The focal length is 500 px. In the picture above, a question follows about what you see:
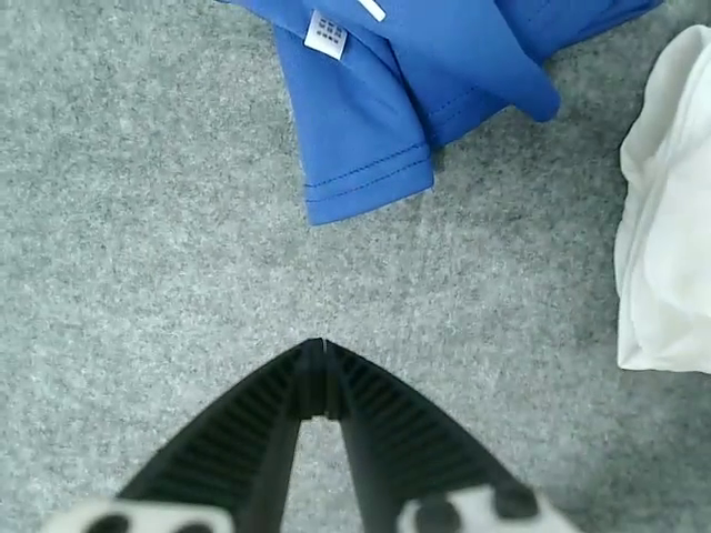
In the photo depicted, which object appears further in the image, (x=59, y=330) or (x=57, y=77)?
(x=59, y=330)

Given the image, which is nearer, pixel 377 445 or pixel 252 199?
pixel 377 445

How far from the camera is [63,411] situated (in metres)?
0.259

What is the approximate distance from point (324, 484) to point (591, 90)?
220 mm

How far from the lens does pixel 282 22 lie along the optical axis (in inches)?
6.99

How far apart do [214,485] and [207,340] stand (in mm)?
170

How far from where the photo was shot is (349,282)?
0.763 feet

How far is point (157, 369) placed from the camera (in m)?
0.250

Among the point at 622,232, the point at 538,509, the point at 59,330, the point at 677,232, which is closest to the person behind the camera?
the point at 538,509

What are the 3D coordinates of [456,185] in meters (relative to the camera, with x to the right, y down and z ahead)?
(0.045, -0.036, 0.220)

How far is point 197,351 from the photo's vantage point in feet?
0.808

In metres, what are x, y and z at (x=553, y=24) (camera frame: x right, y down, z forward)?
(0.077, -0.094, 0.194)

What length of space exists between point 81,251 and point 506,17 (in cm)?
21.3

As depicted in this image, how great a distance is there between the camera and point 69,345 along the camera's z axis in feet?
0.824

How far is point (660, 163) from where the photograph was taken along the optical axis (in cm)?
19.2

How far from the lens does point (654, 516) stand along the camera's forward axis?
24.4 cm

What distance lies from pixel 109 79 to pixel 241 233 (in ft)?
0.290
